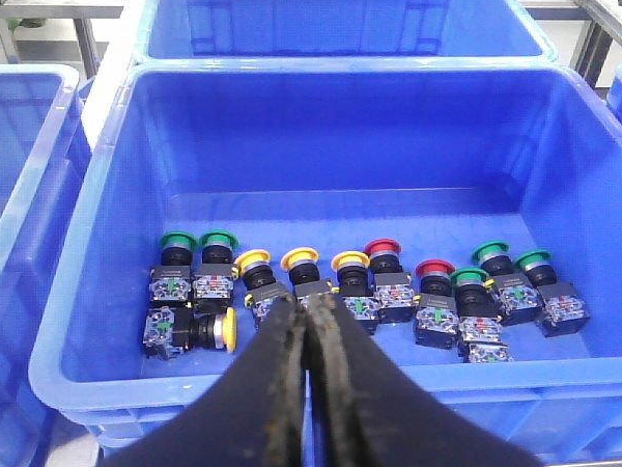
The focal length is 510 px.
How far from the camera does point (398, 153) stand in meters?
0.555

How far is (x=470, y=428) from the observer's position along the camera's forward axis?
6.6 cm

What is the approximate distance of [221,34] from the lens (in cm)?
76.8

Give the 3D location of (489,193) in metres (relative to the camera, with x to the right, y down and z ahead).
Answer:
(0.210, -0.047, 0.600)

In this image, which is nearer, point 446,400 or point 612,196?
point 446,400

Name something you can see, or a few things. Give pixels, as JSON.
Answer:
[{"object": "blue crate", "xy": [129, 374]}]

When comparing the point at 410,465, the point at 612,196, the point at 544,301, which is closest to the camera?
the point at 410,465

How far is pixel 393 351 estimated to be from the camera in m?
0.462

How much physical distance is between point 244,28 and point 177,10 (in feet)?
0.437

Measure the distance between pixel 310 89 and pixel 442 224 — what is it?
8.29 inches

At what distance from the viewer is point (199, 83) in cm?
47.0

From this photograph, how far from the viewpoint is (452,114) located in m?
0.522

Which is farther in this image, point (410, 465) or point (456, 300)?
point (456, 300)

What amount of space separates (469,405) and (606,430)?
13.0 centimetres

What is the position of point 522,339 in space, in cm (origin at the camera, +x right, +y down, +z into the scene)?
(19.3, 9.6, 47.3)

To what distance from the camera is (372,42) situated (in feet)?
2.608

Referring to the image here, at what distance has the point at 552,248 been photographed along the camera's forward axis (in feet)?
1.713

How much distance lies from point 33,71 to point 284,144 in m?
0.241
